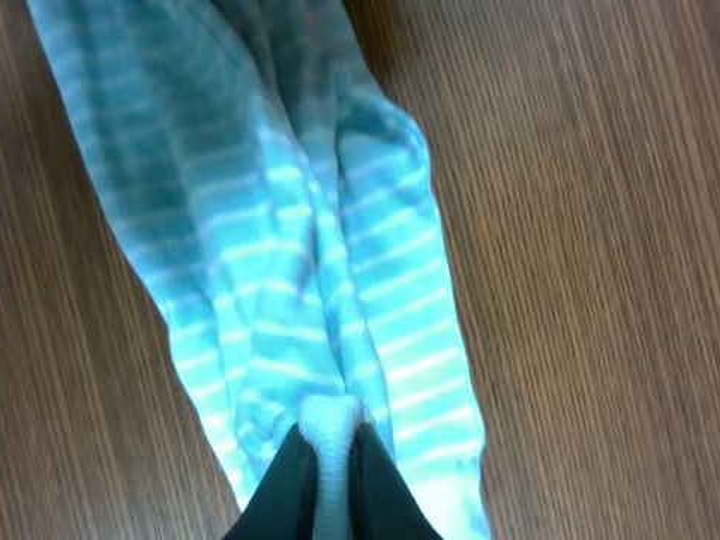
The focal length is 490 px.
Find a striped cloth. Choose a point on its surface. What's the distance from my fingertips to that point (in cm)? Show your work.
Where the fingertips would meet: pixel (339, 447), depth ~ 9.5 cm
Striped cloth: pixel (257, 156), depth ~ 15.3 cm
Ahead = object depth - fingertip depth = 15.3 - 9.5 = 5.8 cm
Right of the fingertips ~ -2.6 cm
Down from the fingertips ~ -7.0 cm
Total distance = sqrt(ahead**2 + right**2 + down**2) = sqrt(5.8**2 + (-2.6)**2 + (-7.0)**2) = 9.5 cm
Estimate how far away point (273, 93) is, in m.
0.157
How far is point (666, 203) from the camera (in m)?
0.166
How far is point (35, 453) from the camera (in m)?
0.169
